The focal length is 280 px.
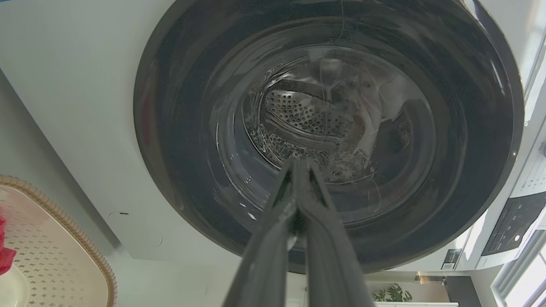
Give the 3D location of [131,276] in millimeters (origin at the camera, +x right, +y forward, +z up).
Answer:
(-328, 676, -288)

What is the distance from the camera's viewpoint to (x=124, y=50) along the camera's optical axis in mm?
321

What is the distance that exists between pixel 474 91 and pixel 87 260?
553 millimetres

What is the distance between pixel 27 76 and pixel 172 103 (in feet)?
0.731

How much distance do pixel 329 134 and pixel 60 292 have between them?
471 millimetres

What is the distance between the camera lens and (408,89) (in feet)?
1.006

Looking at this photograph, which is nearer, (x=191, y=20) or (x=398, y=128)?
(x=191, y=20)

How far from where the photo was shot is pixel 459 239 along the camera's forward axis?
1.438 feet

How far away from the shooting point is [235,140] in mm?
398

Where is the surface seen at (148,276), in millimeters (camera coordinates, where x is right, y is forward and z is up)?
(-315, 737, -312)

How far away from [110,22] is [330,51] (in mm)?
246

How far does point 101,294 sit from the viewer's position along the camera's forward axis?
439 millimetres

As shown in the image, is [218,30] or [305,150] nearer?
[218,30]

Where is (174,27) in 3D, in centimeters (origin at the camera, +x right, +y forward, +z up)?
(-9.7, 27.1, 12.4)

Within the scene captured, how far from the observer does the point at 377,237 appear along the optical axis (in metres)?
0.425

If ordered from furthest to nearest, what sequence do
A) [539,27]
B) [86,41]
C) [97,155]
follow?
1. [97,155]
2. [86,41]
3. [539,27]

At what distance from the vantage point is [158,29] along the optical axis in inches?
10.89

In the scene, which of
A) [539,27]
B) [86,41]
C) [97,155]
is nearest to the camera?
[539,27]

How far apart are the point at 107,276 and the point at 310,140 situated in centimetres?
37.0

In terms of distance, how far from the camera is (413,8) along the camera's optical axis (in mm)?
234

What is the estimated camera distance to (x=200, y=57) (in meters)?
0.295

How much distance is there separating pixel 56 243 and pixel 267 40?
0.402 meters
